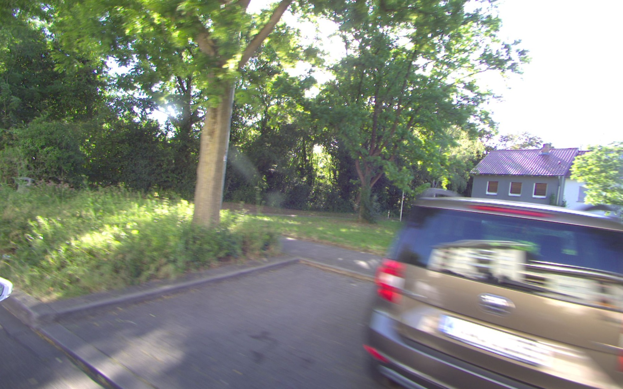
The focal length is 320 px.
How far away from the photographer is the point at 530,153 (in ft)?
118

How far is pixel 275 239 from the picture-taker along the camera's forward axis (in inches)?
275

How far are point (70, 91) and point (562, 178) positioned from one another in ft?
127

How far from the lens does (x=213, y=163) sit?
6.44 meters

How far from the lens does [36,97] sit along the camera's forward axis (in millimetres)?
15865

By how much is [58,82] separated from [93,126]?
5817mm

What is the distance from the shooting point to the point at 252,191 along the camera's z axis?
22.3 m

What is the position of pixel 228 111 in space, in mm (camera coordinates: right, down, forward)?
(-1734, -1818, 6614)

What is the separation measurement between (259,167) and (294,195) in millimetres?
3569

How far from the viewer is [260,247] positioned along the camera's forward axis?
21.0 ft

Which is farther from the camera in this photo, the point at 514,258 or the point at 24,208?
the point at 24,208

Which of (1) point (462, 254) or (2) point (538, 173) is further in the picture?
(2) point (538, 173)

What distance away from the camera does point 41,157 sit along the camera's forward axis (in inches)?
517

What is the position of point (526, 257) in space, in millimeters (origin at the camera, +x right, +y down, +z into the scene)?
(1258, 308, 1887)

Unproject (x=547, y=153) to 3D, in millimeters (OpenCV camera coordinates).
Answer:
(25069, -5113, 34232)

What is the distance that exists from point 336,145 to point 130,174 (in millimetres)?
19624

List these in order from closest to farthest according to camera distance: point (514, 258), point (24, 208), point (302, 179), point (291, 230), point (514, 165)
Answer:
1. point (514, 258)
2. point (24, 208)
3. point (291, 230)
4. point (302, 179)
5. point (514, 165)

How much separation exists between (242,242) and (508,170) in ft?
115

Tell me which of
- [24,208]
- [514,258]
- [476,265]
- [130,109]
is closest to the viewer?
[514,258]

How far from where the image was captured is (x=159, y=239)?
194 inches

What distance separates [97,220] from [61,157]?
9062 millimetres

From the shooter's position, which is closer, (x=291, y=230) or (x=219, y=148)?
(x=219, y=148)

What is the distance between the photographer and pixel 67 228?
17.5 ft
